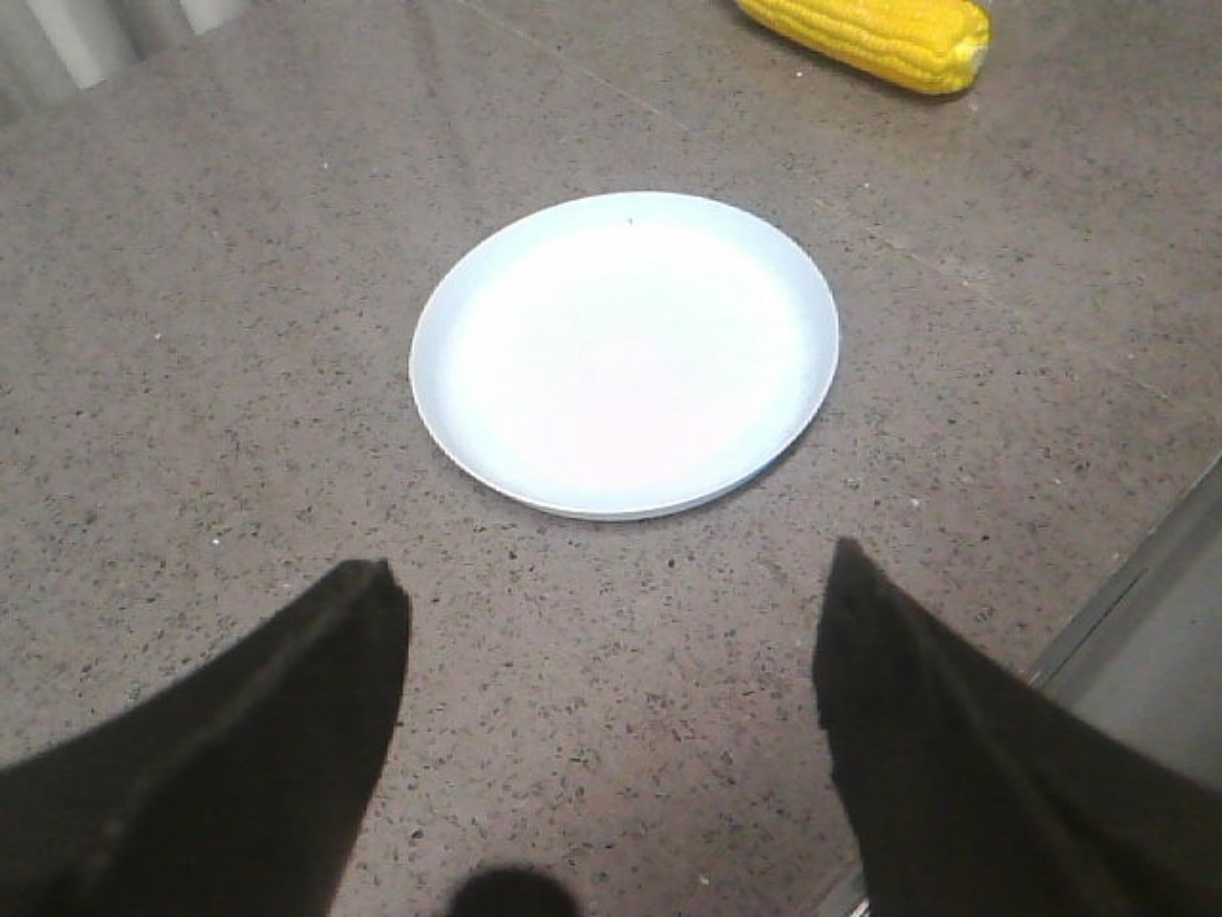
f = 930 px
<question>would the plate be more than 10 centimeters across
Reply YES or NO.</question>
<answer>YES</answer>
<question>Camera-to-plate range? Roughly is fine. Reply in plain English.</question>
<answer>Its depth is about 42 centimeters.</answer>
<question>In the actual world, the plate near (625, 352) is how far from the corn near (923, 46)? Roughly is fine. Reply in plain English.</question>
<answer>They're about 23 centimeters apart.</answer>
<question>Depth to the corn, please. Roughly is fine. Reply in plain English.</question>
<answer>Around 48 centimeters.</answer>
